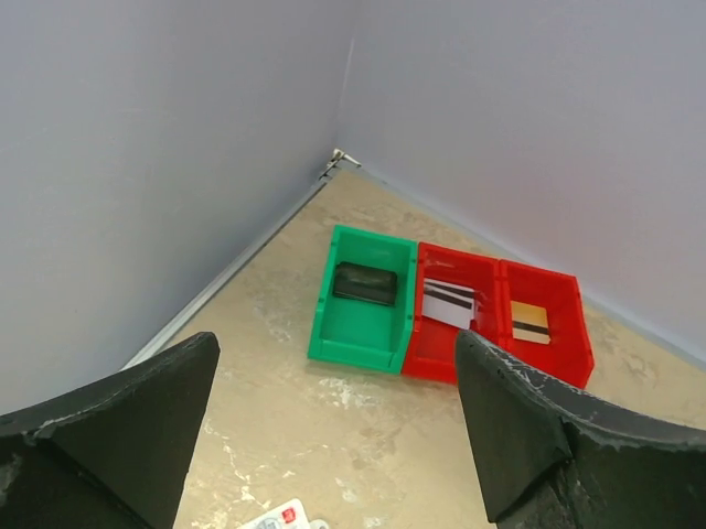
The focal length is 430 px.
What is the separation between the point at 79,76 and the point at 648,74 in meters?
0.548

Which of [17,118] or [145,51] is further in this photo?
[145,51]

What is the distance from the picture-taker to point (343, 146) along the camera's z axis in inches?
30.99

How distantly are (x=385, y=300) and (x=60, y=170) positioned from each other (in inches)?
16.56

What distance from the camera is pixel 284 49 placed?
1.616 feet

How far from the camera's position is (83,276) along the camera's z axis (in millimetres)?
405

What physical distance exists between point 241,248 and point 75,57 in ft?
1.267

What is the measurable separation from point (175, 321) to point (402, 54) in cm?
48.5

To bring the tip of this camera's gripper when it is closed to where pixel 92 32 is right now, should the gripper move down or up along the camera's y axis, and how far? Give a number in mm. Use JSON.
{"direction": "up", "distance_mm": 186}

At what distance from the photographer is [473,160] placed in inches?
26.03

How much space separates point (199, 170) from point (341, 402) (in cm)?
32.7

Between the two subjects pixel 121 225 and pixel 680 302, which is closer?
pixel 121 225

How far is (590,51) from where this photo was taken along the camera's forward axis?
481 mm

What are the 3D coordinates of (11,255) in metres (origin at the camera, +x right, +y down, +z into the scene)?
(-0.268, -0.010, 0.327)

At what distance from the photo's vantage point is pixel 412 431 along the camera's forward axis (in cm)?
53.8

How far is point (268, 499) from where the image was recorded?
1.540 feet

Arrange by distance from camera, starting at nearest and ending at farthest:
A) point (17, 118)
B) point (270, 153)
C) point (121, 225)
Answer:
1. point (17, 118)
2. point (121, 225)
3. point (270, 153)

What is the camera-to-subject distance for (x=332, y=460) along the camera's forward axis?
1.654 ft

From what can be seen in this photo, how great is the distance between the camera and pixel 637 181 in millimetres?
551

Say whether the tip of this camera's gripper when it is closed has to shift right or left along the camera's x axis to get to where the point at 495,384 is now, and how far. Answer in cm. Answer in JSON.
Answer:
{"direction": "right", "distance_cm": 4.2}

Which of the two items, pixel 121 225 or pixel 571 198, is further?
pixel 571 198

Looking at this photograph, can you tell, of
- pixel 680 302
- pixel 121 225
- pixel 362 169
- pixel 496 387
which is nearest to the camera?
pixel 496 387

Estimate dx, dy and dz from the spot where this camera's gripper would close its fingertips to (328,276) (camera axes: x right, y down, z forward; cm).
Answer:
(-3.0, -1.5, 40.0)

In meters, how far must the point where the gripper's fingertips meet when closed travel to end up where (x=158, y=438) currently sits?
0.063

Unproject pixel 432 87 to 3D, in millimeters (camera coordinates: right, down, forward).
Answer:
(107, -260, 615)

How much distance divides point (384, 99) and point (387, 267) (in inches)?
10.46

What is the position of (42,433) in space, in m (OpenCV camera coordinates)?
(-0.048, 0.025, 0.064)
